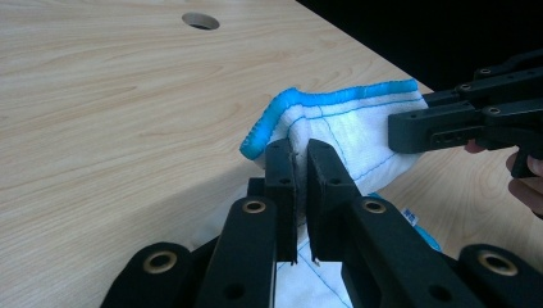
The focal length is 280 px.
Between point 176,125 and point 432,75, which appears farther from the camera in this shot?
point 432,75

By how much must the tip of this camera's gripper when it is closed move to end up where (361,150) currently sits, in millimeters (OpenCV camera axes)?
(33, -4, 22)

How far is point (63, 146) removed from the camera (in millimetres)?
191

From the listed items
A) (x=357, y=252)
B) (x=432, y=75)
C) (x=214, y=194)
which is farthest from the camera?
(x=432, y=75)

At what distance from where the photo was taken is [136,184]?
0.187m

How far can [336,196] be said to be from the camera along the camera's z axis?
2.97 inches

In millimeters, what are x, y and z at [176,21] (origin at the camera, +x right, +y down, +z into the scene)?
(-123, -172, 357)

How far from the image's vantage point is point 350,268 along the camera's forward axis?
2.91 inches

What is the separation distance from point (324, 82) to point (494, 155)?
0.761 ft

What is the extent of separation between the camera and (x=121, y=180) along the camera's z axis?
186 mm

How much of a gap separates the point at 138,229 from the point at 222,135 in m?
0.102

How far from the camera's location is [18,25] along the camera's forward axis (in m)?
0.267

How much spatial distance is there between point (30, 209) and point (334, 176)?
17.7cm

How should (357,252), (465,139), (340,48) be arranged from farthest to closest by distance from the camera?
(340,48)
(465,139)
(357,252)

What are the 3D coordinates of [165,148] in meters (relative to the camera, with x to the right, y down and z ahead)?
(-0.082, -0.005, 0.214)

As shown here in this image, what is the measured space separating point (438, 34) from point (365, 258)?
0.542 m

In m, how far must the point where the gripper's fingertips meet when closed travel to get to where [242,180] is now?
0.108

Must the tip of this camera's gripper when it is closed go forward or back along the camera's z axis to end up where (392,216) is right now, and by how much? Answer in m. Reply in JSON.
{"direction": "back", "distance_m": 0.044}

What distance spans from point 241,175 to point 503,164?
1.084 ft

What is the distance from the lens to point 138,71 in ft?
0.880

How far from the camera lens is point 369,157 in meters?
0.139

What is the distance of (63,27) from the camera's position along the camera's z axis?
28.3 cm

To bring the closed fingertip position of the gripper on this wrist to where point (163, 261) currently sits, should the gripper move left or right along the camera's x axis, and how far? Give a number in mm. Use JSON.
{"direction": "left", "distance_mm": 34}

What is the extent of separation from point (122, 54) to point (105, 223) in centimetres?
18.9

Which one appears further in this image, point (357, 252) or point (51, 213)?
point (51, 213)

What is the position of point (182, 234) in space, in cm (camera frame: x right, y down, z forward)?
(-5.5, 5.0, 17.2)
